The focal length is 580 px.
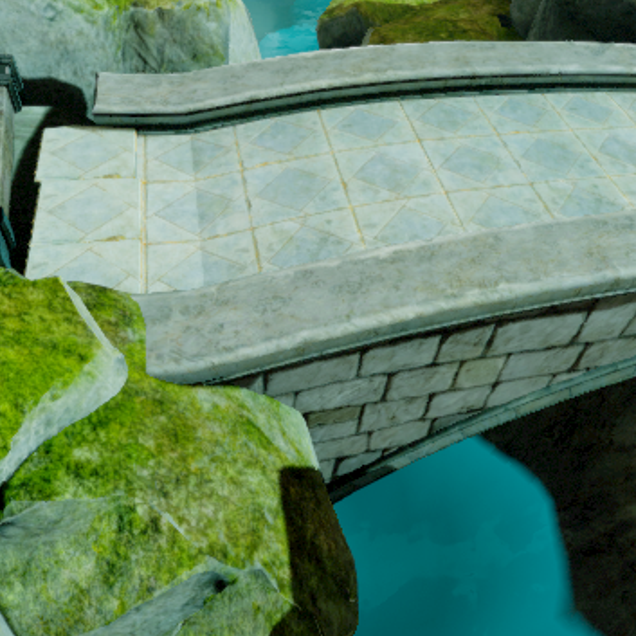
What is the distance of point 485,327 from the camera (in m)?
4.63

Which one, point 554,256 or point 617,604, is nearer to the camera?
point 554,256

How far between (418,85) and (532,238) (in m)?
2.63

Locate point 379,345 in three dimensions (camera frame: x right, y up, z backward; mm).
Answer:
(509, -204, -4543)

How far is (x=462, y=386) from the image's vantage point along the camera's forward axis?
533cm

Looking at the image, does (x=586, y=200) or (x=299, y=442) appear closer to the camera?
(x=299, y=442)

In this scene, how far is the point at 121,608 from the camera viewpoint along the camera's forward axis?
3582mm

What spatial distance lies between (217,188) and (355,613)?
3.88m

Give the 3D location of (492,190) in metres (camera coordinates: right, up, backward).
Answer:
(1.71, 1.25, -5.34)

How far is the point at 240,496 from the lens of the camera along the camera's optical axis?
3993mm

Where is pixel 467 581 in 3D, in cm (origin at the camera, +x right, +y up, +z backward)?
(336, -576, -1264)

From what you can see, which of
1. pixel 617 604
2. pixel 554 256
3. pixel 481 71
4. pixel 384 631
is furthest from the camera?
pixel 384 631

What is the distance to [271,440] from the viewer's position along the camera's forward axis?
4517 mm

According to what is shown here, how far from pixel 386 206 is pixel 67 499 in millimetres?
3360

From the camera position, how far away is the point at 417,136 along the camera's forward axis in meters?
5.88

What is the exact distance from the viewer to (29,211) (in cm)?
545

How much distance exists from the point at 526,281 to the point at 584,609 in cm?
908

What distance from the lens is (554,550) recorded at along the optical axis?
37.2 feet

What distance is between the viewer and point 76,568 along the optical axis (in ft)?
11.5

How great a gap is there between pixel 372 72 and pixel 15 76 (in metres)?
3.76

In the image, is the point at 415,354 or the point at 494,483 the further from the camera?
the point at 494,483

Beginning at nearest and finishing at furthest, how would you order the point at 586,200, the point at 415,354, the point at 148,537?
the point at 148,537 → the point at 415,354 → the point at 586,200

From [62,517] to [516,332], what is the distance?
3493 mm
